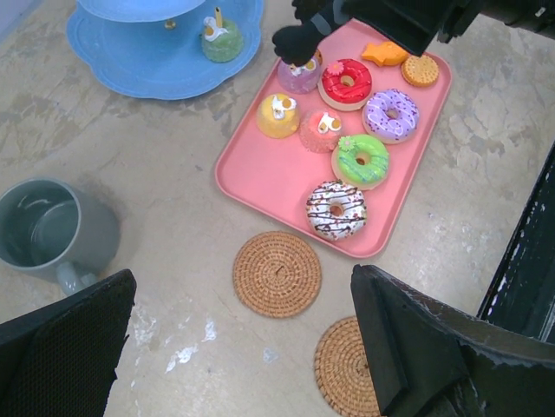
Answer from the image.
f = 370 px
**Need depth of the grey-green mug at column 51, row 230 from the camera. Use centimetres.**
42 centimetres

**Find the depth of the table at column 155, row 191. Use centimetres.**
45 centimetres

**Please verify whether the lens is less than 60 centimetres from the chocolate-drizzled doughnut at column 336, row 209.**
yep

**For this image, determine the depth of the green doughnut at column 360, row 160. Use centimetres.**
46 centimetres

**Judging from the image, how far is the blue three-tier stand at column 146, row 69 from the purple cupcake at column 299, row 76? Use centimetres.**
20 centimetres

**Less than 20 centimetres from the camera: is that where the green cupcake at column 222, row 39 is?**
nope

